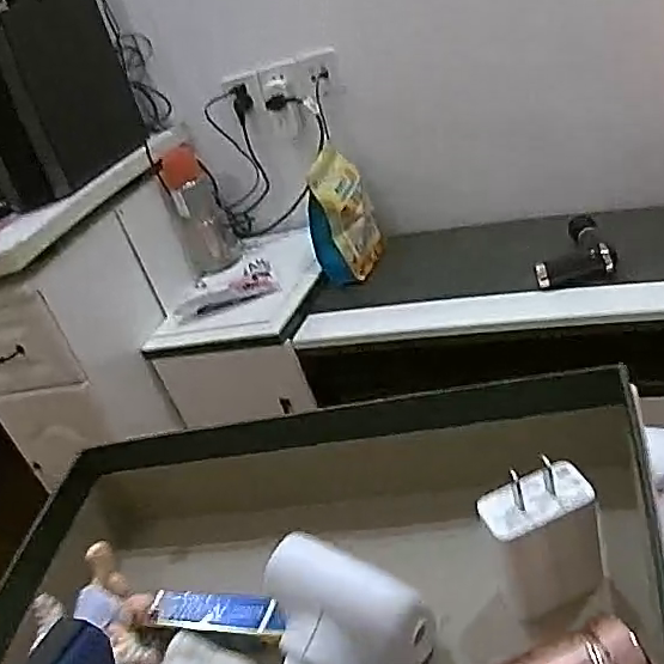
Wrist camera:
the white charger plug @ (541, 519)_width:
3.7 cm
